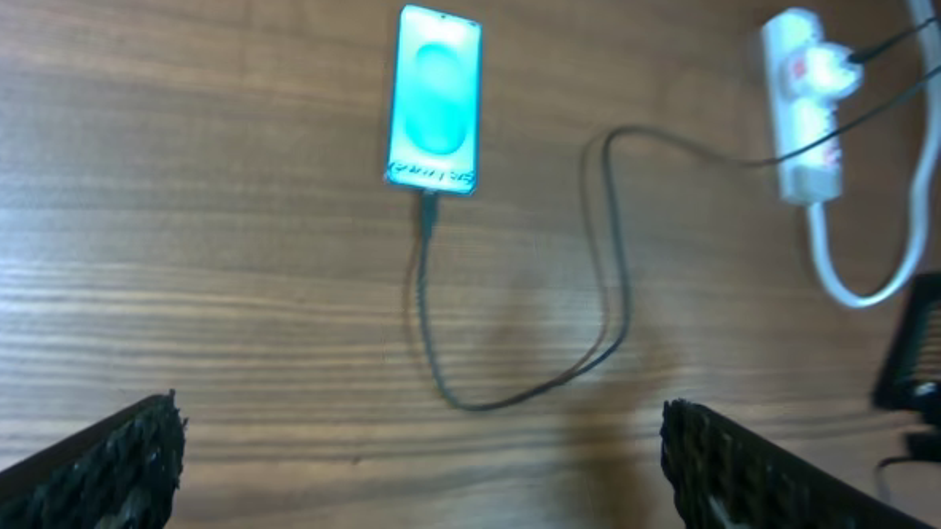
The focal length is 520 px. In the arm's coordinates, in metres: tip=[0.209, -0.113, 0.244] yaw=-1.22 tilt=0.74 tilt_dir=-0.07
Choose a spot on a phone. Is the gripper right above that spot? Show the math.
Phone: at (437, 88)
Spot straight below the gripper: (291, 370)
Gap right in the picture ≈ 0.095 m
Gap up in the picture ≈ 0.211 m
Picture right, in the arm's axes = (cos(yaw), sin(yaw)) = (cos(-1.22), sin(-1.22)) = (0.344, -0.939)
Picture up, in the arm's axes = (-sin(yaw), cos(yaw)) = (0.939, 0.344)
Move = gap right · picture right + gap up · picture up = 0.095 · (0.344, -0.939) + 0.211 · (0.939, 0.344) = (0.231, -0.017) m
New position = tip + move = (0.209, -0.113) + (0.231, -0.017) = (0.440, -0.130) m
Length of the move = √(0.231² + (-0.017)²) = 0.232 m
Lined up (within 0.02 m)? 0.232 ≥ 0.02, so no
